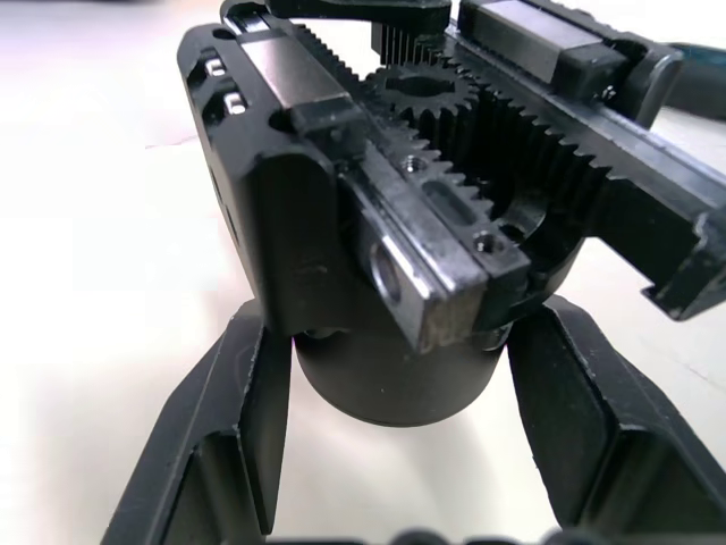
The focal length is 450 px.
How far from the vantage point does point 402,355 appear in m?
0.074

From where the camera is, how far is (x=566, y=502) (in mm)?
69

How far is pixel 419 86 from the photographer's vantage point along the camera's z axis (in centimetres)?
7.0

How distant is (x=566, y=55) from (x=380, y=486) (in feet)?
0.319

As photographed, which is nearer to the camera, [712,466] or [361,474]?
[712,466]

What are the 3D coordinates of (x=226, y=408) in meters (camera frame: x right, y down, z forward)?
(-0.018, 0.019, 0.061)

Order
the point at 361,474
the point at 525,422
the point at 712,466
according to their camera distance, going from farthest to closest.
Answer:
the point at 361,474 > the point at 525,422 > the point at 712,466

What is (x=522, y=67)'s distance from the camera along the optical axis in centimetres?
6.9

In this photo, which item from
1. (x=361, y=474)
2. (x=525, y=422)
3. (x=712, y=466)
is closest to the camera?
(x=712, y=466)

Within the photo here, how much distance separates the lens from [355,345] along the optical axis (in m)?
0.074

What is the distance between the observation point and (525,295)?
0.065 m

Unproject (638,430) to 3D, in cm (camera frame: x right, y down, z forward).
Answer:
(3.6, 2.1, 5.7)

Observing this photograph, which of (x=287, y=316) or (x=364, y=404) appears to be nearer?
(x=287, y=316)

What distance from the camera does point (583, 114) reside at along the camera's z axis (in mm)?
62

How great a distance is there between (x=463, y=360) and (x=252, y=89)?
0.055m

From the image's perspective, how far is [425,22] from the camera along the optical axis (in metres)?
0.077

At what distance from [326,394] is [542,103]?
67 millimetres

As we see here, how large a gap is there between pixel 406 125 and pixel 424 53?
23 mm

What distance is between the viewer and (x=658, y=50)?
0.062 m

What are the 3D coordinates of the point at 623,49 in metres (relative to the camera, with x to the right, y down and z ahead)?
(0.038, -0.032, 0.064)

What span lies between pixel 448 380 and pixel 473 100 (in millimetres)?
48

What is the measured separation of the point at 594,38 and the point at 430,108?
27 mm

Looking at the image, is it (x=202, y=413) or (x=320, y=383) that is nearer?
(x=202, y=413)
